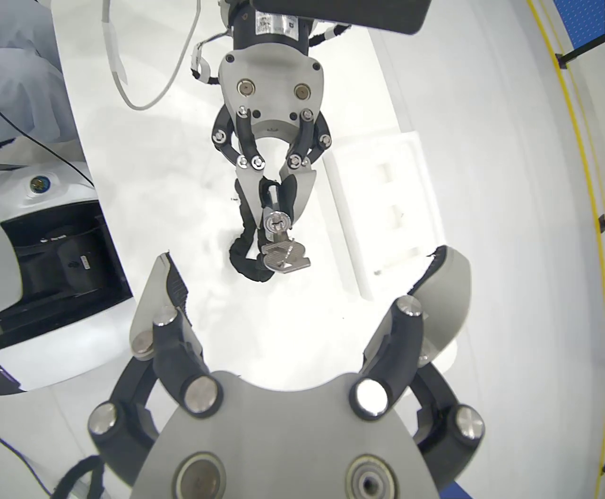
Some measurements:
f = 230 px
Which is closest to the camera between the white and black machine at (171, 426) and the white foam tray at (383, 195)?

The white and black machine

